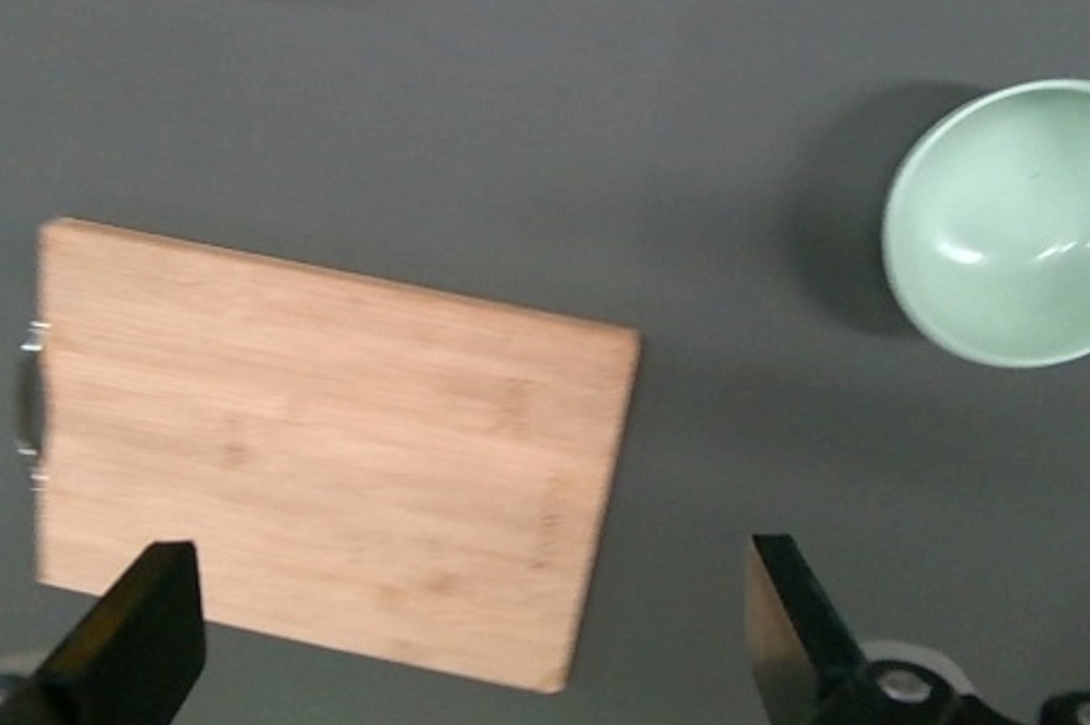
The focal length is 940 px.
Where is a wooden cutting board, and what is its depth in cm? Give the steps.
Position in the image: (380, 457)
Opposite edges: (47, 403), (604, 514)
Span in the image = √((604 − 47)² + (514 − 403)²) = 568 px
Physical span ≈ 33.1 cm
Depth = focal length × physical span ÷ span in the image = 940 × 33.1 ÷ 568 = 54.8 cm
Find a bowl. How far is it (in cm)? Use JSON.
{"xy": [1042, 211], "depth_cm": 46.5}
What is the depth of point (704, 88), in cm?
47.1
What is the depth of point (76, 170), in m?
0.52
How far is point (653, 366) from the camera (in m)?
0.52
